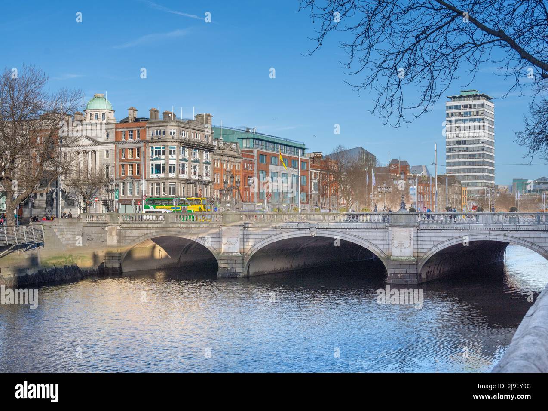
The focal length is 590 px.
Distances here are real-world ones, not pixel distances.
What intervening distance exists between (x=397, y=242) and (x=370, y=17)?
3427 centimetres

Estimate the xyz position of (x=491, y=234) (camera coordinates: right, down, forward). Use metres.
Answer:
(14.59, 1.95, 39.59)

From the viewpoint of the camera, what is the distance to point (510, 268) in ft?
185

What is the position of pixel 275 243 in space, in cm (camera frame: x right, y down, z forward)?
(14, 306, 4791)

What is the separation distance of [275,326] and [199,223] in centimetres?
2022

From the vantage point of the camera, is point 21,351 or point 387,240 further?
point 387,240

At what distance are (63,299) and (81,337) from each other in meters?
10.2

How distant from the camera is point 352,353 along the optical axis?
24584 millimetres

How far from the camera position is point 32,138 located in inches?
1765

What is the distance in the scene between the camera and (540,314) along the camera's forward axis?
20.3ft

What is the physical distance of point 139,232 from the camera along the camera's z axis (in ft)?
168

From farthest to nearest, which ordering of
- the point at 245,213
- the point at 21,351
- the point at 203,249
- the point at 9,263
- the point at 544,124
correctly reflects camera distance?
1. the point at 203,249
2. the point at 245,213
3. the point at 9,263
4. the point at 21,351
5. the point at 544,124

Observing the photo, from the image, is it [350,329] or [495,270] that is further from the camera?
[495,270]

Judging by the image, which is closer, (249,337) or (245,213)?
(249,337)

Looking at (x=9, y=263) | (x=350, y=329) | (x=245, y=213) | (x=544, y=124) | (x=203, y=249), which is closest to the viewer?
(x=544, y=124)

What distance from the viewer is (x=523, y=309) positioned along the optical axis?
34.0 m

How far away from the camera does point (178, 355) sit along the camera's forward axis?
24.4 meters

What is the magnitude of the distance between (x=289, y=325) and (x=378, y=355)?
677 cm

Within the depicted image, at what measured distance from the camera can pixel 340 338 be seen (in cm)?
2729

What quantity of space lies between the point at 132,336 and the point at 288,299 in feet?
42.6

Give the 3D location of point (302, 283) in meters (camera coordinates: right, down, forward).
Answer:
(2.28, 6.13, 46.63)

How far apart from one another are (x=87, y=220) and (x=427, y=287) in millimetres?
29605

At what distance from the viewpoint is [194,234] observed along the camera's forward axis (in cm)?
4883
